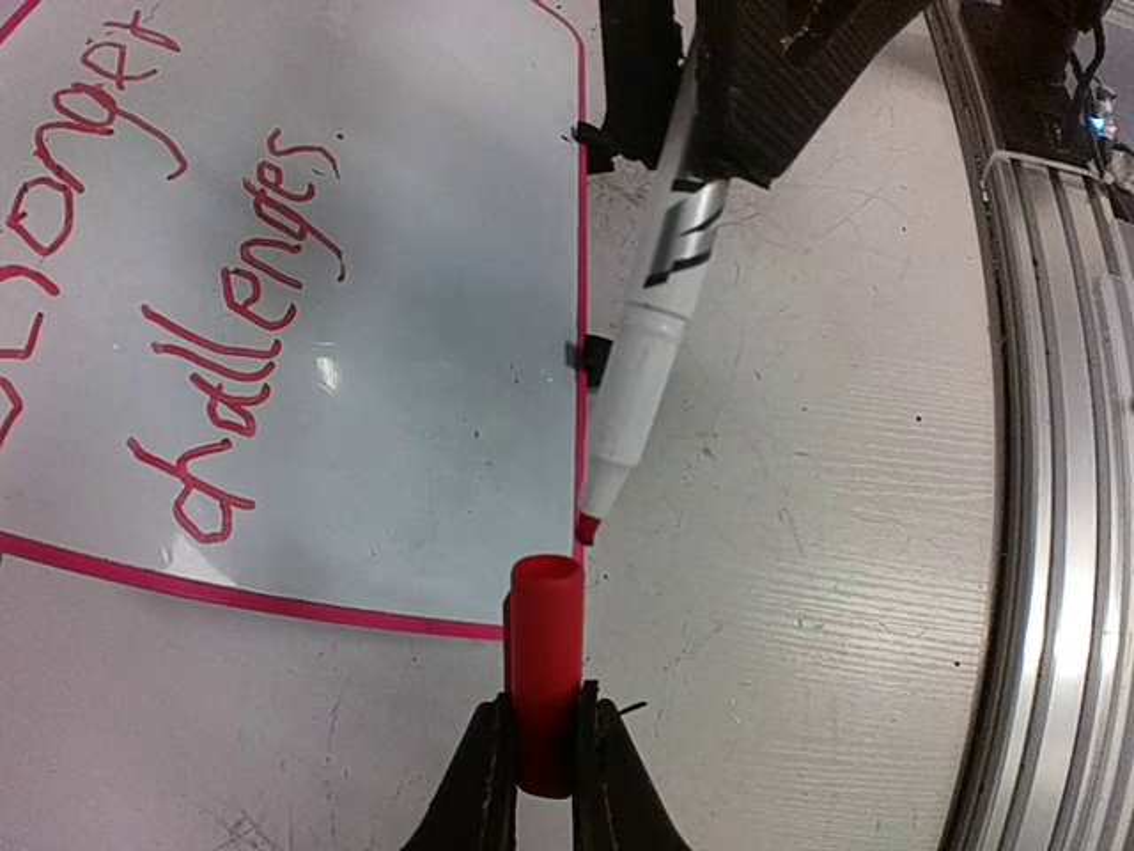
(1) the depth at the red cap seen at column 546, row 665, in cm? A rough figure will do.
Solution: 8 cm
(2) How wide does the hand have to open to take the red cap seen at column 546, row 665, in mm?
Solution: 11 mm
